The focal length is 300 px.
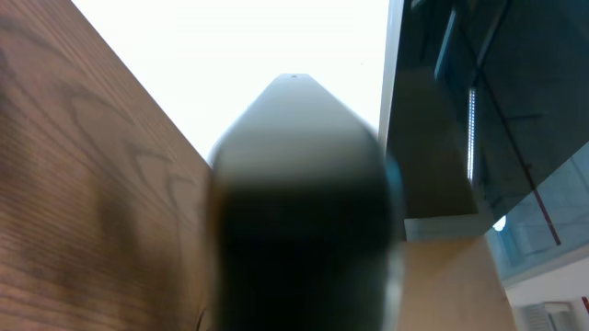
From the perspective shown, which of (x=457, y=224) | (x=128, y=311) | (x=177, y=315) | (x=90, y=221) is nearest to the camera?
(x=90, y=221)

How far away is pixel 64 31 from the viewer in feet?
1.054

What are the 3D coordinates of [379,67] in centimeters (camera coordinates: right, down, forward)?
(11.5, -13.8, 41.9)

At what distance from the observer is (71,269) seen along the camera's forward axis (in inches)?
12.01

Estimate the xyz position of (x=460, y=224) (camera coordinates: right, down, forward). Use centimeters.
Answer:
(61.2, 22.0, 111.4)

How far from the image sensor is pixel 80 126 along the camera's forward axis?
1.086ft

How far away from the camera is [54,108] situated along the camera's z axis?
0.303m

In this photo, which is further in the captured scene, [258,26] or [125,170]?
[125,170]

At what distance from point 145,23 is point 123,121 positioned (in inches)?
5.14

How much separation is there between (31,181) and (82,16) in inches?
8.00

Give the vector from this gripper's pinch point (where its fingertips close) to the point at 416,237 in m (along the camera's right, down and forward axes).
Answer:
(0.448, 0.235, 1.025)

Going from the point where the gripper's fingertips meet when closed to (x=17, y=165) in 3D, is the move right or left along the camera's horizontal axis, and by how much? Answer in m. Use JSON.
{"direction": "left", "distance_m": 0.248}

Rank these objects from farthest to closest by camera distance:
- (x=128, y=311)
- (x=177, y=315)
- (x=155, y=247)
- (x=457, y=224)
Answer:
(x=457, y=224) → (x=177, y=315) → (x=155, y=247) → (x=128, y=311)

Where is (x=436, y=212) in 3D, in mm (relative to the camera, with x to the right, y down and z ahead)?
(541, 181, 1156)

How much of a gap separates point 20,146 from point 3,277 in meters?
0.112

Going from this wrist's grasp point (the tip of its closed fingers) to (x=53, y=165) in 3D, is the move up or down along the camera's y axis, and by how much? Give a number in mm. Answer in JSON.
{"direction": "up", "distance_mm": 35}

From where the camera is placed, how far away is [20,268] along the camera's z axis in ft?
0.851

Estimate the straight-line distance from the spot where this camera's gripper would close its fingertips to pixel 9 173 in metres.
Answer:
0.298

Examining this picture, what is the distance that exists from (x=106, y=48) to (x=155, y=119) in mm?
122

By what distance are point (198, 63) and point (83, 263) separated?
280 millimetres

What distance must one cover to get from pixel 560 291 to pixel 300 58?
3.027m

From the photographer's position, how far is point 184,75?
0.431 metres

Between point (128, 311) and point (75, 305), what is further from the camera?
point (128, 311)

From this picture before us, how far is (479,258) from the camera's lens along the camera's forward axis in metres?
1.037

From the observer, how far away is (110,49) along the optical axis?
0.386 meters

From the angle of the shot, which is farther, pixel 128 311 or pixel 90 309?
pixel 128 311

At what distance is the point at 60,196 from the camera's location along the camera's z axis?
0.987ft
